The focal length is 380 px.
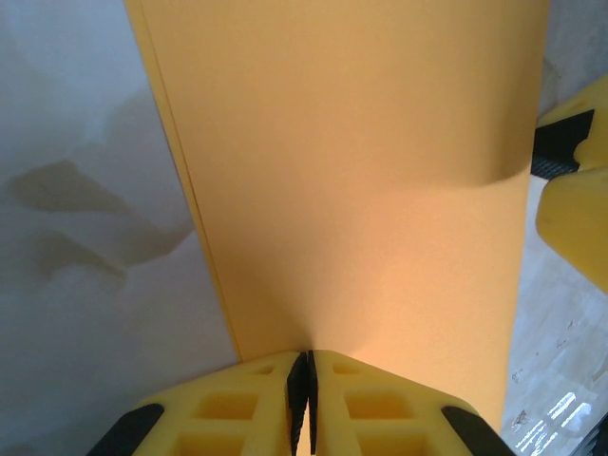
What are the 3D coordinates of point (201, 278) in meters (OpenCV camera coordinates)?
(-0.018, 0.009, 0.070)

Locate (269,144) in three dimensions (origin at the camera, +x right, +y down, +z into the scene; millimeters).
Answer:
(-5, -16, 69)

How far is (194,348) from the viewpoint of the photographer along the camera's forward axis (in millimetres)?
74

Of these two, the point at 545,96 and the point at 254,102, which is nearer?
the point at 254,102

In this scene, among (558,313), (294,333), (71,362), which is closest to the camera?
(71,362)

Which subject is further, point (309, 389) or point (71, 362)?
point (309, 389)

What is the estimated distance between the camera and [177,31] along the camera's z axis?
0.181 ft

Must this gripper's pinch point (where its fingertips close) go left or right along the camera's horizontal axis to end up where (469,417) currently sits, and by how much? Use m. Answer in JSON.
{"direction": "right", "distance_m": 0.027}

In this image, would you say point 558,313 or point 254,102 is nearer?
point 254,102

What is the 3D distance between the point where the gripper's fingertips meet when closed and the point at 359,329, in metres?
0.018

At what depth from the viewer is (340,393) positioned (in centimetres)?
6.7

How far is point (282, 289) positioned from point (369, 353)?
3.9cm

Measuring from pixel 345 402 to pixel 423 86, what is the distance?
0.224 ft

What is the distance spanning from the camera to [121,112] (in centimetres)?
5.5

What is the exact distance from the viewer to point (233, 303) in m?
0.075

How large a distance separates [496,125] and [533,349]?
11.9 cm

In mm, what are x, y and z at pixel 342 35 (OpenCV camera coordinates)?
(8, -37, 70)

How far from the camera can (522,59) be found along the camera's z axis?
0.099 metres

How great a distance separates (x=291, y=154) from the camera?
7.2cm

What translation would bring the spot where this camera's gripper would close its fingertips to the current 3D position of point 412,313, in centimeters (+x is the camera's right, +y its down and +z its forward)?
(3.3, -1.0, 1.5)

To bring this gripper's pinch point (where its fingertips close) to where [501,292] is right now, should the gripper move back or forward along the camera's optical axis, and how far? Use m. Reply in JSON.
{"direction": "forward", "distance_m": 0.040}

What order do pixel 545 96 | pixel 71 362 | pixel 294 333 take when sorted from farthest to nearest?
pixel 545 96 → pixel 294 333 → pixel 71 362

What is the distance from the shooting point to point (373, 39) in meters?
0.073

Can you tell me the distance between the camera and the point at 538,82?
0.106m

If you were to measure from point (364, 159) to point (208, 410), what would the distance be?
59 millimetres
